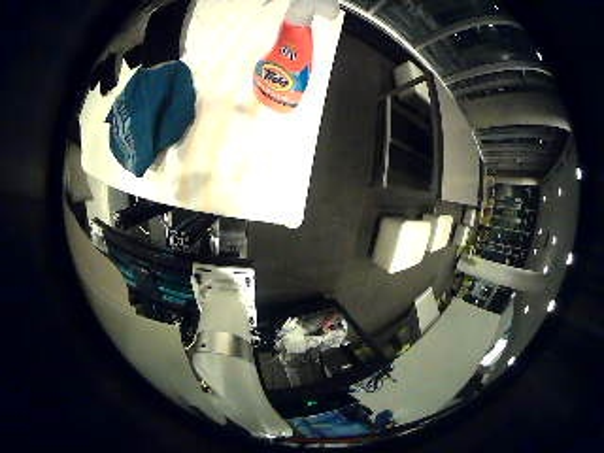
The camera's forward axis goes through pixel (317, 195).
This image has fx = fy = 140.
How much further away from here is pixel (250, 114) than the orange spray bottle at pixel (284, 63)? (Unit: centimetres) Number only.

12.7

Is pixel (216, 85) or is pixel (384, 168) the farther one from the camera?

pixel (384, 168)

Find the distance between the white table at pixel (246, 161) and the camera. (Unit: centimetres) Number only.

30.3

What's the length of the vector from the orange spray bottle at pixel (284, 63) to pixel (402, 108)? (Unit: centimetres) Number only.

183.6

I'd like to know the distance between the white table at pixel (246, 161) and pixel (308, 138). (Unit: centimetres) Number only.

16.3

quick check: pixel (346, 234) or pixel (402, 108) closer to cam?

pixel (346, 234)

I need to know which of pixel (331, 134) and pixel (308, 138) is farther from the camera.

pixel (331, 134)

